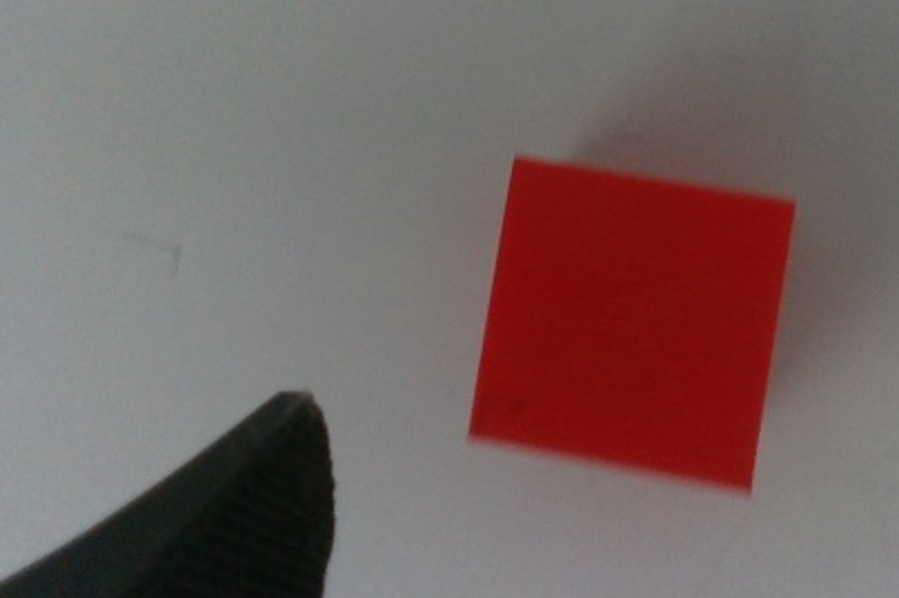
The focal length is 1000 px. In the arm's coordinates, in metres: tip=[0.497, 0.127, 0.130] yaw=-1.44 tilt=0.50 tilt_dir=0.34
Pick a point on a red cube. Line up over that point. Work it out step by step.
Red cube: at (633, 325)
Spot straight below the gripper: (648, 435)
Gap right in the picture ≈ -0.003 m
Gap up in the picture ≈ 0.018 m
Picture right, in the arm's axes = (cos(yaw), sin(yaw)) = (cos(-1.44), sin(-1.44)) = (0.130, -0.991)
Picture up, in the arm's axes = (-sin(yaw), cos(yaw)) = (0.991, 0.130)
Move = gap right · picture right + gap up · picture up = -0.003 · (0.130, -0.991) + 0.018 · (0.991, 0.130) = (0.017, 0.005) m
Goal = tip + move = (0.497, 0.127) + (0.017, 0.005) = (0.514, 0.132) m
Distance to move = √(0.017² + 0.005²) = 0.018 m
Lined up already (within 0.02 m)? 0.018 < 0.02, so yes
